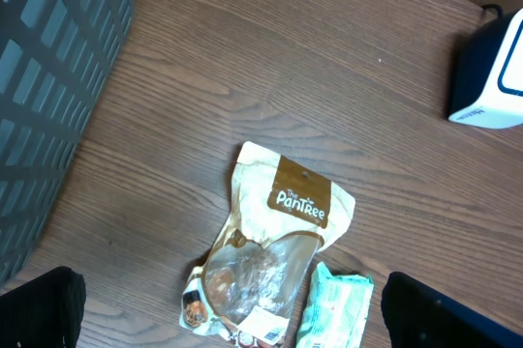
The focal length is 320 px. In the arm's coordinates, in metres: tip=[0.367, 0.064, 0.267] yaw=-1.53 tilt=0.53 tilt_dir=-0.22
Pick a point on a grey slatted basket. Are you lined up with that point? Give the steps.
Grey slatted basket: pixel (17, 56)
Going straight down, the gripper lands at: (194, 215)
Error right in the image ≈ -0.102 m
Error up in the image ≈ 0.098 m
Image right, in the arm's axes = (cos(yaw), sin(yaw)) = (cos(-1.53), sin(-1.53)) = (0.041, -0.999)
Image up, in the arm's axes = (-sin(yaw), cos(yaw)) = (0.999, 0.041)
Move = error right × image right + error up × image up = -0.102 × (0.041, -0.999) + 0.098 × (0.999, 0.041) = (0.094, 0.106) m
Goal = tip + move = (0.367, 0.064) + (0.094, 0.106) = (0.461, 0.170) m
Distance to move = √(0.094² + 0.106²) = 0.142 m
Lined up (within 0.02 m)? 0.142 ≥ 0.02, so no
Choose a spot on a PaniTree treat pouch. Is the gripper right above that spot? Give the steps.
PaniTree treat pouch: pixel (291, 214)
Going straight down, the gripper lands at: (194, 215)
Error right in the image ≈ 0.098 m
Error up in the image ≈ 0.006 m
Image right, in the arm's axes = (cos(yaw), sin(yaw)) = (cos(-1.53), sin(-1.53)) = (0.041, -0.999)
Image up, in the arm's axes = (-sin(yaw), cos(yaw)) = (0.999, 0.041)
Move = error right × image right + error up × image up = 0.098 × (0.041, -0.999) + 0.006 × (0.999, 0.041) = (0.010, -0.098) m
Goal = tip + move = (0.367, 0.064) + (0.010, -0.098) = (0.377, -0.034) m
Distance to move = √(0.010² + (-0.098)²) = 0.099 m
Lined up (within 0.02 m)? 0.099 ≥ 0.02, so no
